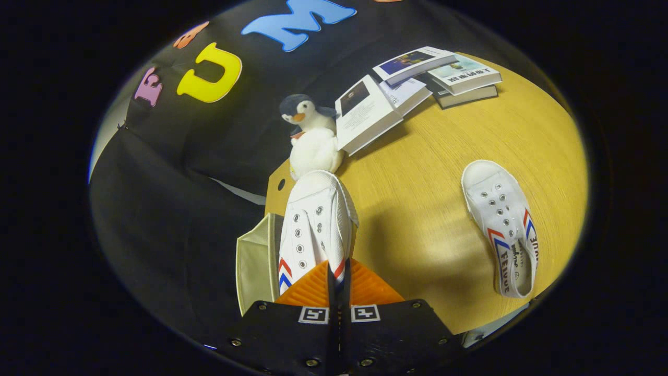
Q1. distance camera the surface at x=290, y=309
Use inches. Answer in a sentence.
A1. The distance from the camera to the surface at x=290, y=309 is 2.6 inches.

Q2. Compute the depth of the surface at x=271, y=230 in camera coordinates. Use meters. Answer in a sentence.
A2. From the viewpoint of this photo, the surface at x=271, y=230 is 0.246 meters away.

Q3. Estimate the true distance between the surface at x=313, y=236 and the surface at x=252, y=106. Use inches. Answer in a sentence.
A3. The direct distance between the surface at x=313, y=236 and the surface at x=252, y=106 works out to 28.3 inches.

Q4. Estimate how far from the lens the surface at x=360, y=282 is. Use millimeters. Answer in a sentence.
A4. The range from the camera to the surface at x=360, y=282 is 102 millimeters.

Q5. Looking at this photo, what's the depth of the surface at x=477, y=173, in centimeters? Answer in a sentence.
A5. The distance from the camera to the surface at x=477, y=173 is 18.0 centimeters.

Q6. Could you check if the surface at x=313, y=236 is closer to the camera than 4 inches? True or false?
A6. False

